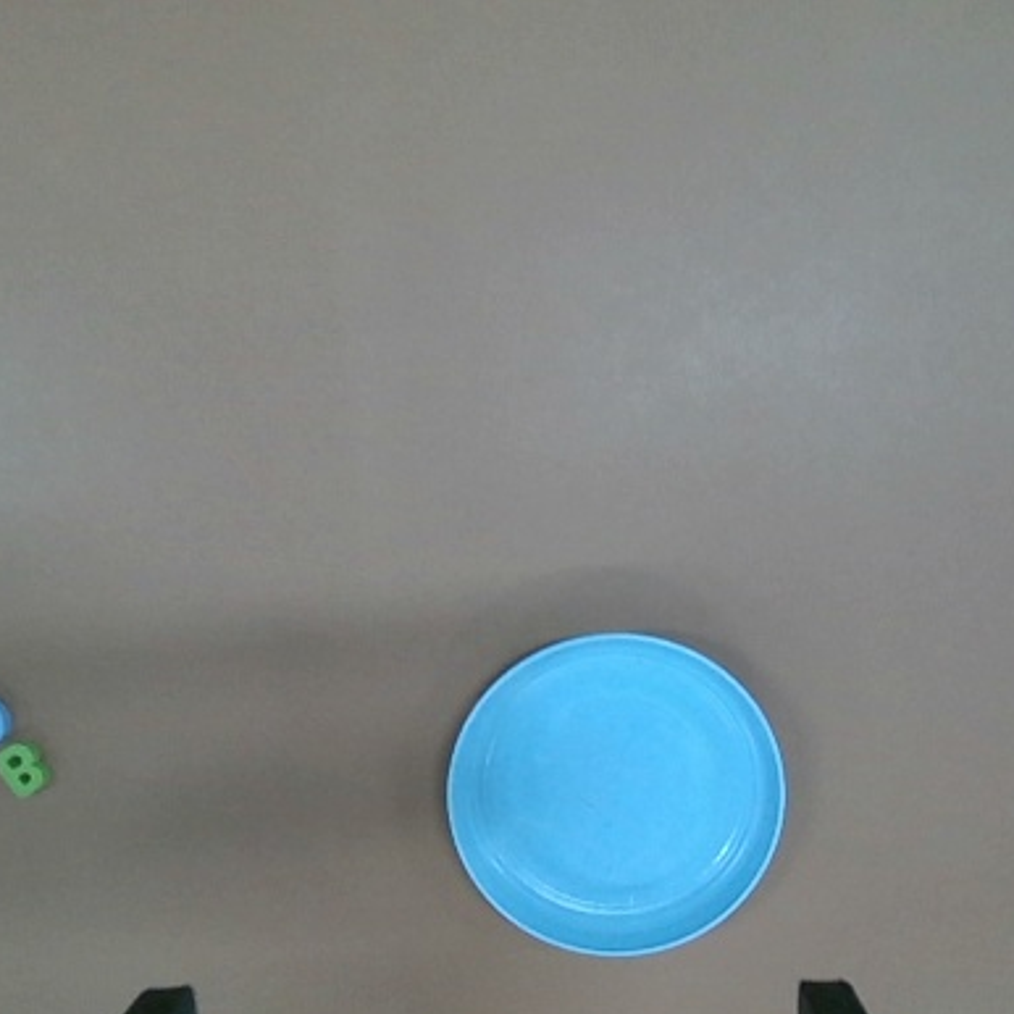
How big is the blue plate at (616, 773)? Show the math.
Physical size ≈ 19.8 cm
Edges: (500, 910), (732, 678)
Apparent size = √((732 - 500)² + (910 - 678)²) = 328 px
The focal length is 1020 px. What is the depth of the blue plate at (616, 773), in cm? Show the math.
Depth = focal length · physical size / apparent size = 1020 · 19.8 / 328 = 61.6 cm
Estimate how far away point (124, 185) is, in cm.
56.6
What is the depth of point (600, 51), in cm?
54.9
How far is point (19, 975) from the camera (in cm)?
65.0
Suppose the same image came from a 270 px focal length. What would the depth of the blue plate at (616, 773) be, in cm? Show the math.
Depth = focal length · physical size / apparent size = 270 · 19.8 / 328 = 16.3 cm
